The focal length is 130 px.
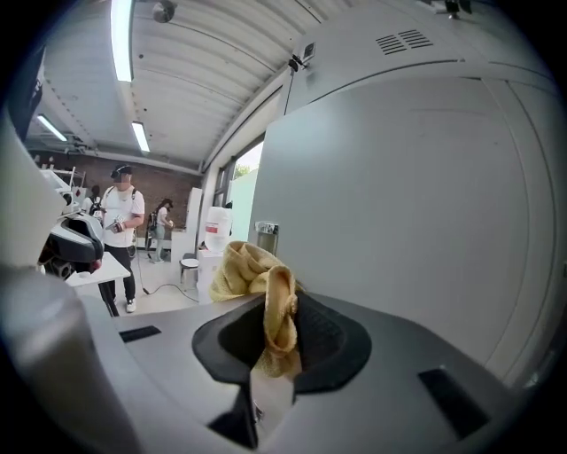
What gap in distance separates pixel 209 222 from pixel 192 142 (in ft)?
8.842

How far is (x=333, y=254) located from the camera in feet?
0.330

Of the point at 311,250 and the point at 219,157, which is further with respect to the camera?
the point at 219,157

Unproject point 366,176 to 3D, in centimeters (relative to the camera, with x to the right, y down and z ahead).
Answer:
(6.2, -3.7, 8.9)

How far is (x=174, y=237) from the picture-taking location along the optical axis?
111.86 inches

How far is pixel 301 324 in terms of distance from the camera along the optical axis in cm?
7.8

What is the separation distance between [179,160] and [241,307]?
4.997m

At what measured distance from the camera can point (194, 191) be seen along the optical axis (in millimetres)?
3058

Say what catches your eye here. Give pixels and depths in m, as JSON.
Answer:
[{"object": "cloth", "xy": [258, 285], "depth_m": 0.109}, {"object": "door", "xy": [400, 205], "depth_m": 0.071}]

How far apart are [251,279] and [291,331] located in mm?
56

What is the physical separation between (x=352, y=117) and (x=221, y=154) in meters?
3.282

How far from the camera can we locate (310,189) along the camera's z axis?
123mm

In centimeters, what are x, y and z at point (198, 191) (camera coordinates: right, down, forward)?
(-228.9, -86.1, 311.1)

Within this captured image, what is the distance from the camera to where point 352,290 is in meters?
0.086

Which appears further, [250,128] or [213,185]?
[213,185]

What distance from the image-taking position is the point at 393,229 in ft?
0.240

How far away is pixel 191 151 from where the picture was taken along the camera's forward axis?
2928mm

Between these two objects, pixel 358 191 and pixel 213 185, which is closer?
pixel 358 191
